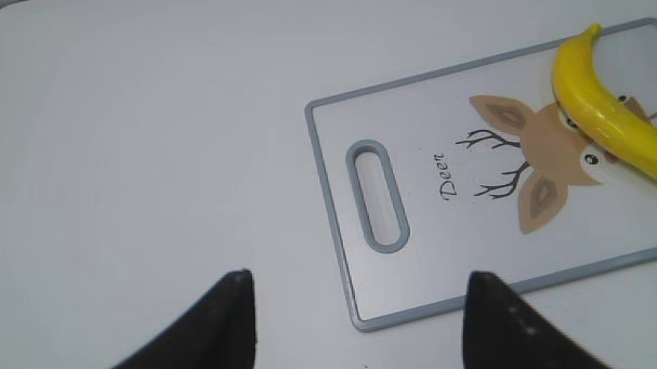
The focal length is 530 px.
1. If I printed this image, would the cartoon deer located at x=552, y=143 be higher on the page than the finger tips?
Yes.
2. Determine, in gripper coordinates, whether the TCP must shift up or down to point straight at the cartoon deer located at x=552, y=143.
The gripper should go down.
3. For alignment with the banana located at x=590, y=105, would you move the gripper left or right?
Right.
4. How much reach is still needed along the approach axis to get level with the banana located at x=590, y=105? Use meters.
It's 0.354 m.
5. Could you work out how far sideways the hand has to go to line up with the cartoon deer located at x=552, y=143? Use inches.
About 7.1 in to the right, I think.
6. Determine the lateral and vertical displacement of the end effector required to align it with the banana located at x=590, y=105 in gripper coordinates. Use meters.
You'd move 0.205 m to the right and 0.037 m down.
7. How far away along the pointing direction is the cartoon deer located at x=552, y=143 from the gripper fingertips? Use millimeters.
The cartoon deer located at x=552, y=143: 365 mm.
